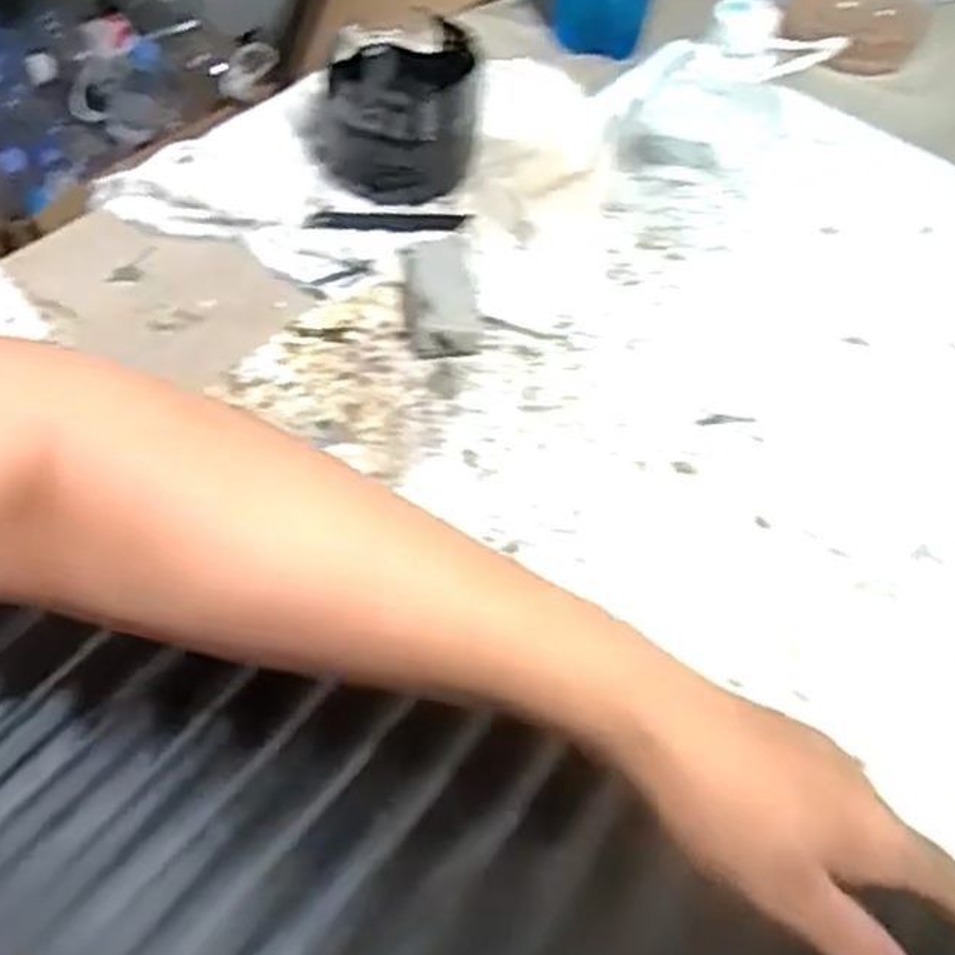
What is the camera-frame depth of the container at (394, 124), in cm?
69.9
